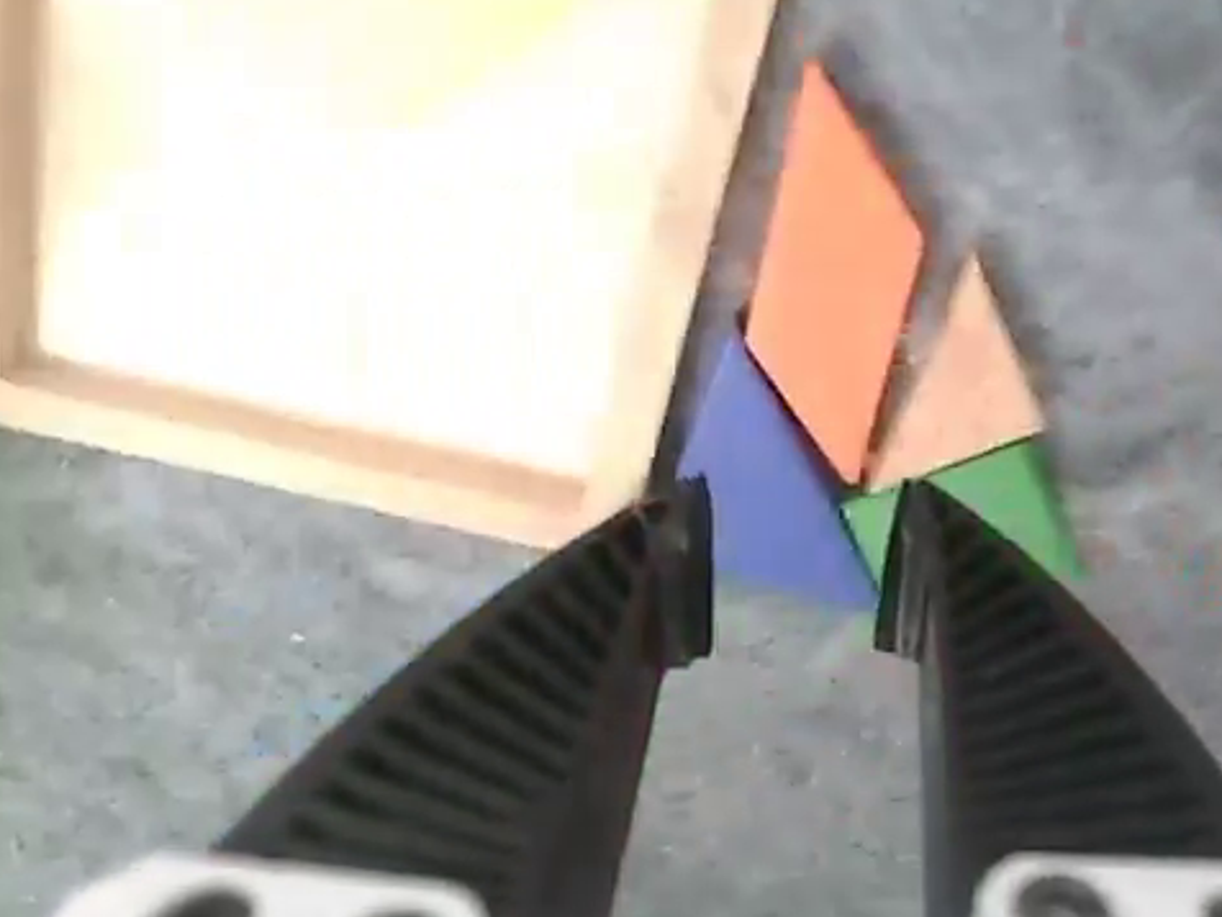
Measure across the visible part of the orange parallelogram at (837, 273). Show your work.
Actual span: about 2.6 cm
Endpoints: (763, 257), (916, 291)
Span in the image = sqrt((916 - 763)^2 + (291 - 257)^2) = 157 px
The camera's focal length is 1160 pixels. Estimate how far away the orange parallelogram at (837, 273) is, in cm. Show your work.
Depth = focal length * actual span / span in the image = 1160 * 2.6 / 157 = 19.2 cm
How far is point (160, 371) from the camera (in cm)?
21.0
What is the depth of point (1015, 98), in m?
0.189
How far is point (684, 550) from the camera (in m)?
0.110
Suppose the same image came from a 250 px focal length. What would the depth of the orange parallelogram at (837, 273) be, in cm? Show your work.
Depth = focal length * actual span / span in the image = 250 * 2.6 / 157 = 4.1 cm
